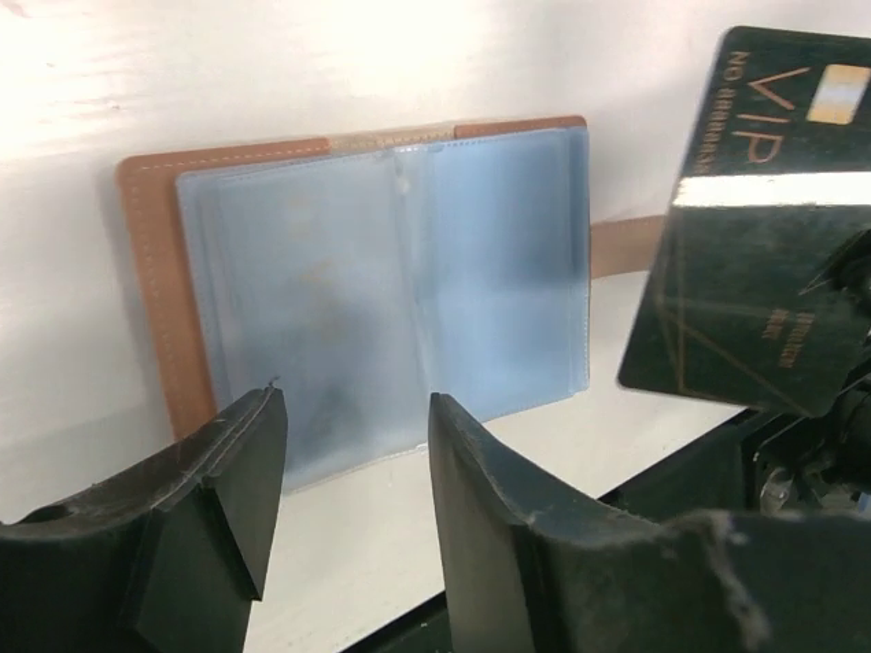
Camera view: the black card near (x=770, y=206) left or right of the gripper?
right
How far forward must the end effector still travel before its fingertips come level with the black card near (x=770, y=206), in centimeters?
approx. 2.6 cm
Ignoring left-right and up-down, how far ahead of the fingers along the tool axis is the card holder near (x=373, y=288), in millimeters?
approx. 45 mm
